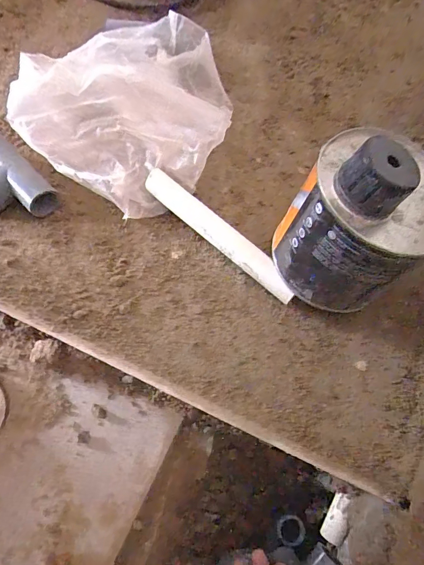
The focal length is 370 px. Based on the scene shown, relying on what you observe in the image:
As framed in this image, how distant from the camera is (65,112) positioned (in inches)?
12.60

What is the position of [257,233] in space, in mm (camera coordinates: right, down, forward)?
(41, -43, 333)

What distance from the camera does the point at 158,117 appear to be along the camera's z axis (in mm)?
323

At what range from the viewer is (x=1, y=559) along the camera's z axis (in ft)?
1.12

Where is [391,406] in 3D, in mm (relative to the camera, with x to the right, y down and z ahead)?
(142, 98, 281)

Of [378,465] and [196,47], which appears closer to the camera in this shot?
[378,465]

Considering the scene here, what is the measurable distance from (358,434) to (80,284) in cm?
25.9

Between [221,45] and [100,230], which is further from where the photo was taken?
[221,45]

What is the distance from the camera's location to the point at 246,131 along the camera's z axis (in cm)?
36.9

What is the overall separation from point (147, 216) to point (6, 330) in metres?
0.21

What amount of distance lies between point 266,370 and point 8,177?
0.908 ft

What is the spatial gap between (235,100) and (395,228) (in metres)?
0.23

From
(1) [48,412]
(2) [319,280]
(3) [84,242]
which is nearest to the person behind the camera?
(2) [319,280]

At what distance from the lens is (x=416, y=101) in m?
0.38

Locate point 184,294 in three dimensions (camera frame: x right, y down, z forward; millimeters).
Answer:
(-24, 11, 319)

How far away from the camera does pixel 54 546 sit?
34.3cm

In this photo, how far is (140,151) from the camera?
1.110ft

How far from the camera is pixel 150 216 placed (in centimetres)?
33.9

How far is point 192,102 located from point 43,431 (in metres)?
0.34

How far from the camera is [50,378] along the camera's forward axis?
39.2 cm

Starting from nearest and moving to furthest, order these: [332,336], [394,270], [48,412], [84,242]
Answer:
[394,270] → [332,336] → [84,242] → [48,412]

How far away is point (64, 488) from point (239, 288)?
262 millimetres

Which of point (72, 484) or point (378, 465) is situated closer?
point (378, 465)
